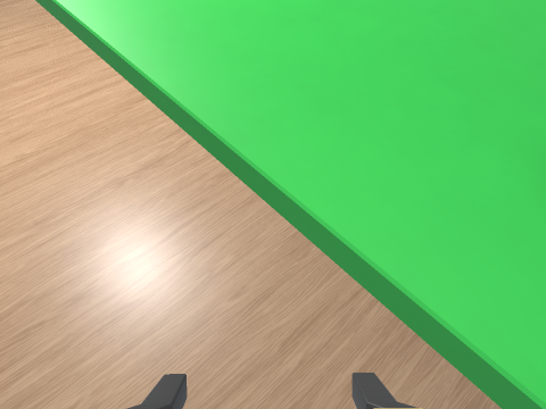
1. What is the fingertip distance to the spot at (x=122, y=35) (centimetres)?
Something like 35.6 centimetres.
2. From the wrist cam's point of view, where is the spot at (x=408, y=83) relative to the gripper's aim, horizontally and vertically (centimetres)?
Shift 12.5 centimetres right and 18.3 centimetres up.
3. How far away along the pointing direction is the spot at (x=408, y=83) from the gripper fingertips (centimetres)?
18.1 centimetres from the fingertips.
